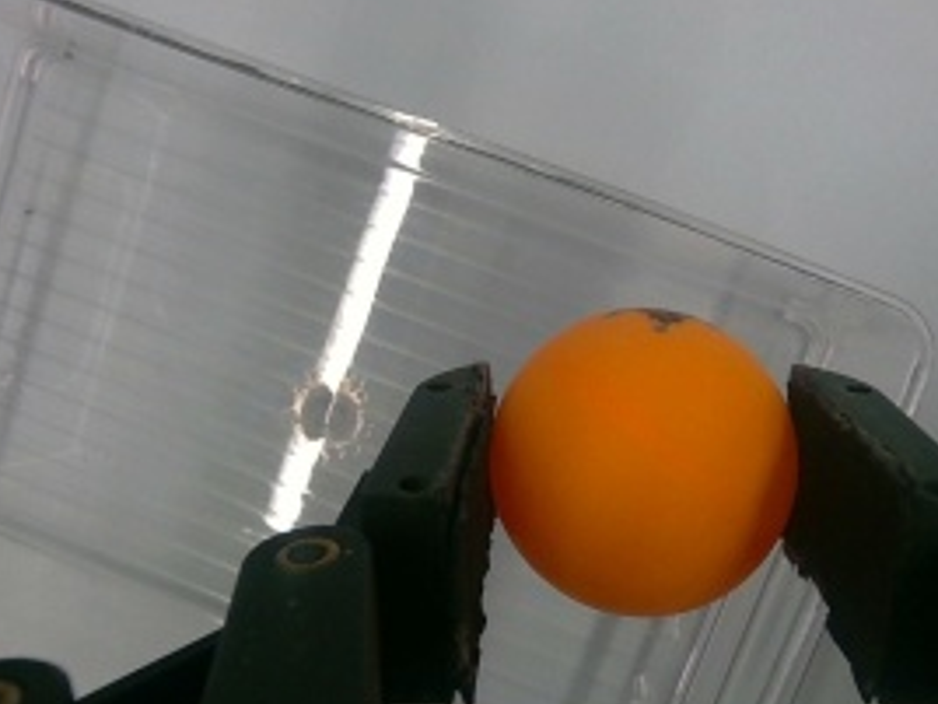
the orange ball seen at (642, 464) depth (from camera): 7.7 cm
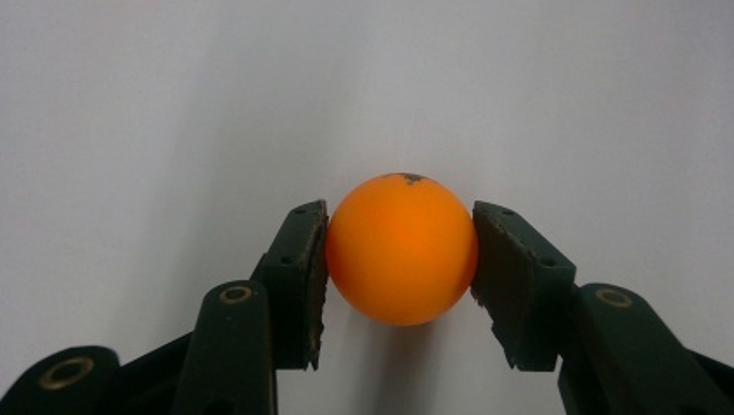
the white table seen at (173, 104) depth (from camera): 16.6 cm
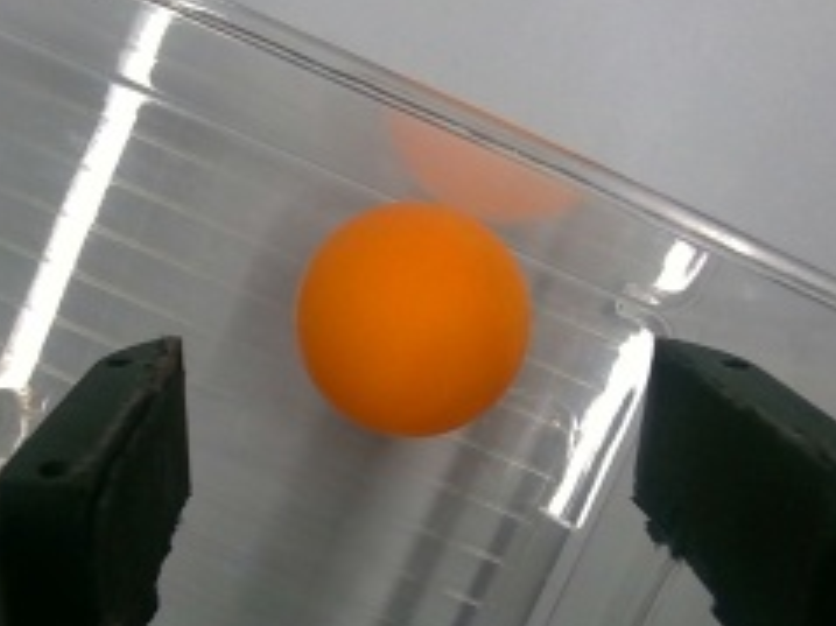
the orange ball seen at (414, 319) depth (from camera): 12.1 cm
